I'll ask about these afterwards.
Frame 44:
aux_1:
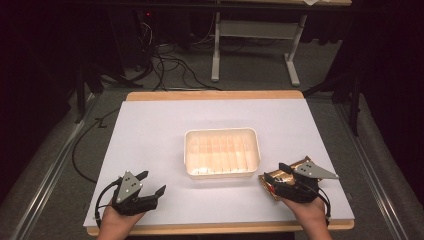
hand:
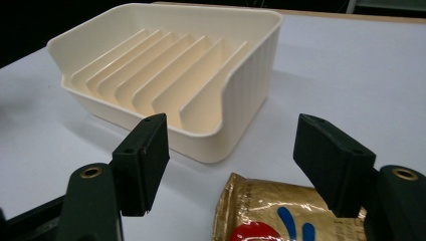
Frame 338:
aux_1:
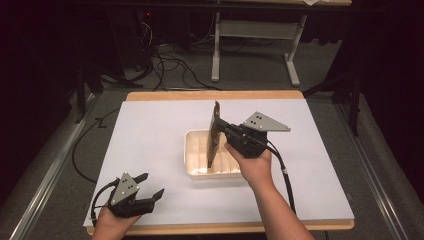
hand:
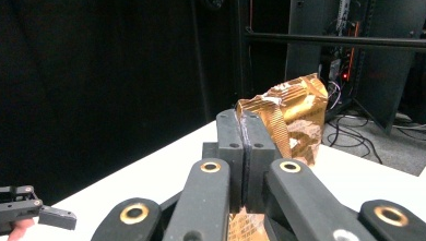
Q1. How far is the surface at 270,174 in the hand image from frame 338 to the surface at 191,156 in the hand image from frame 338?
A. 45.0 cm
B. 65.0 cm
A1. A.

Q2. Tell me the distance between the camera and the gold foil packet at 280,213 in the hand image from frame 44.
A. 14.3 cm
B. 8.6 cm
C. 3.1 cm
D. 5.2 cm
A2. A.

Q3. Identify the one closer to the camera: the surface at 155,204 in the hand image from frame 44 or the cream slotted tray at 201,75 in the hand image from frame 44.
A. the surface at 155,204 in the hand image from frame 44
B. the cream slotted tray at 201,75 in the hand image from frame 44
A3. A.

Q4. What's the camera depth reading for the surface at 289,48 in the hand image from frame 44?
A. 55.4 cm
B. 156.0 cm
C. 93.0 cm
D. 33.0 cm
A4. D.

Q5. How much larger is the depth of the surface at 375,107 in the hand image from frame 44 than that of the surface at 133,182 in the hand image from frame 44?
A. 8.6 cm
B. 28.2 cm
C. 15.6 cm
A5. C.

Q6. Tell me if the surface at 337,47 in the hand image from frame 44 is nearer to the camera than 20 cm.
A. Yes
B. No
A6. B.

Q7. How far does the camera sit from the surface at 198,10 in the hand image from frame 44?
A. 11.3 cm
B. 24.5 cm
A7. B.

